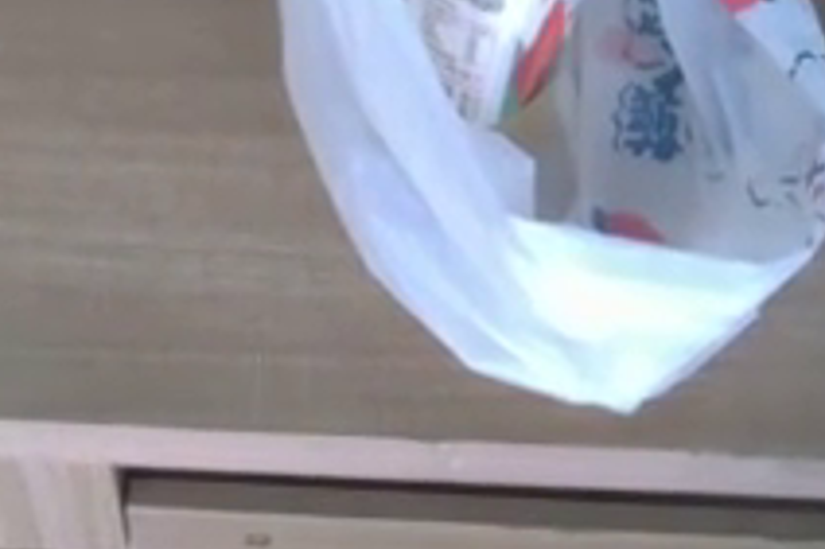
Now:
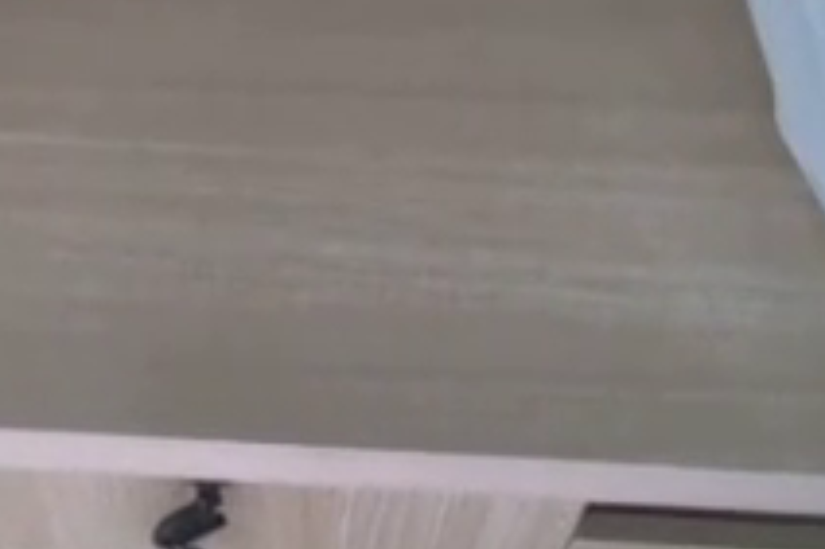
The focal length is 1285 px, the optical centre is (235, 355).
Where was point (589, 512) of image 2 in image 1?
[125, 477]
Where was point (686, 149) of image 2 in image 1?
[220, 120]
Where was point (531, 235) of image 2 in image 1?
[44, 204]
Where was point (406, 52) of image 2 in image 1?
out of view
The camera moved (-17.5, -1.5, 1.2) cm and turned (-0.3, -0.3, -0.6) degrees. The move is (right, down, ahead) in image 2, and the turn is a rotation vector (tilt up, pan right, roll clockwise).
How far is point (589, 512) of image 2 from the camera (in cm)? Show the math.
Same point in image 1: (125, 477)
Lens distortion: small
Corrected for the turn = (125, 477) rotated by (0.3, 0.3, 0.6) degrees = (131, 469)
Parallax in x = 131 - 589 = -458 px
Pixels from centre = 131 - 235 = -104 px
Depth = (focal length × move right - pixels from centre × move ahead) / parallax = (1285 × (-17.5) - (-104) × 1.2) / (-458) = (-22487.5 - (-124.8)) / (-458) = -22362.7 / (-458) = 48.8 cm
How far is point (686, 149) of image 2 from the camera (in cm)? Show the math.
Same point in image 1: (220, 120)
Lens distortion: small
Corrected for the turn = (220, 120) rotated by (0.3, 0.3, 0.6) degrees = (229, 113)
Parallax in x = 229 - 686 = -457 px
Pixels from centre = 229 - 235 = -6 px
Depth = (focal length × move right - pixels from centre × move ahead) / parallax = (1285 × (-17.5) - (-6) × 1.2) / (-457) = (-22487.5 - (-7.2)) / (-457) = -22480.3 / (-457) = 49.2 cm
